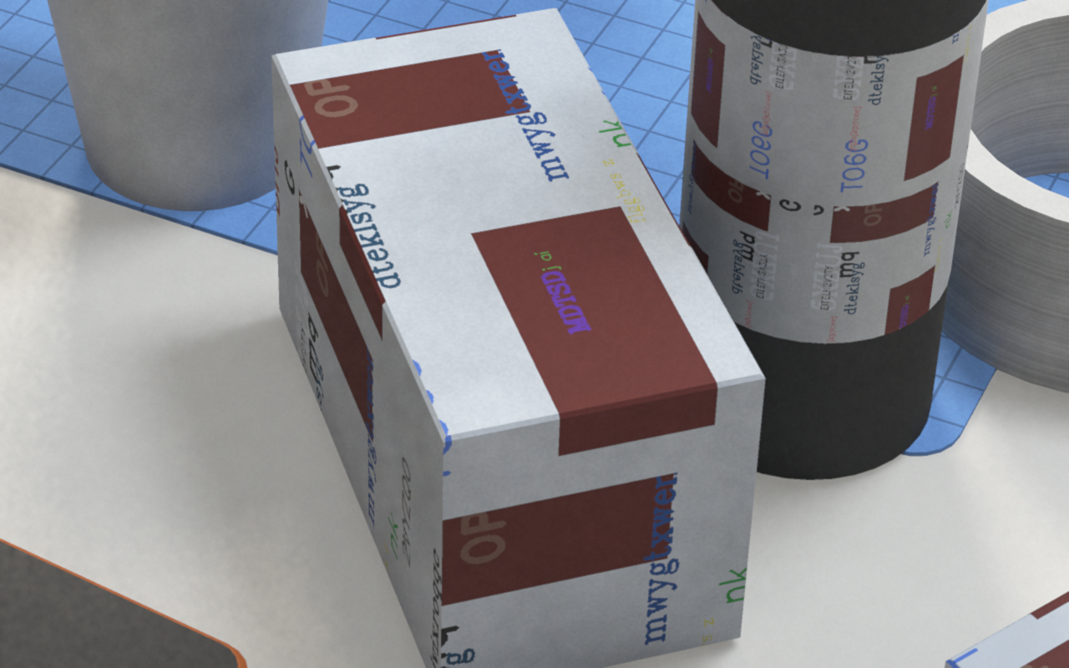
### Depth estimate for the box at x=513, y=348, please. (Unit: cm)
Roughly 64.9 cm.

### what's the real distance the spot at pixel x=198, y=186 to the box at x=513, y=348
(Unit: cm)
Just about 16.6 cm.

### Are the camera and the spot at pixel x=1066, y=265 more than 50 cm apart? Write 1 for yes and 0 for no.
1

